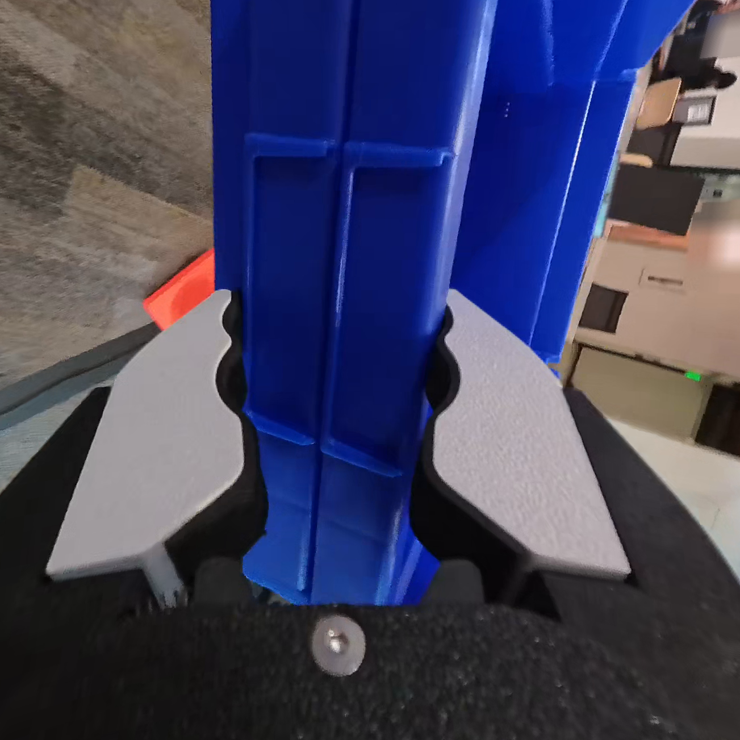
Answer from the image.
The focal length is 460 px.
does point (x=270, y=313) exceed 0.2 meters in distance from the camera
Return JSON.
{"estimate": false}
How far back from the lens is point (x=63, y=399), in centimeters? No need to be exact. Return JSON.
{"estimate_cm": 127}
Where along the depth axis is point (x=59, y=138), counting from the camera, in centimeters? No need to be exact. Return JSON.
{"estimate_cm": 103}
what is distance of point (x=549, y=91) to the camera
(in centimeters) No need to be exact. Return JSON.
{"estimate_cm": 30}
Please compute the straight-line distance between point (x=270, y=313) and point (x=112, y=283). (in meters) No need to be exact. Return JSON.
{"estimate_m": 1.39}
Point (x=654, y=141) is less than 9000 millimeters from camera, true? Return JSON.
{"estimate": true}
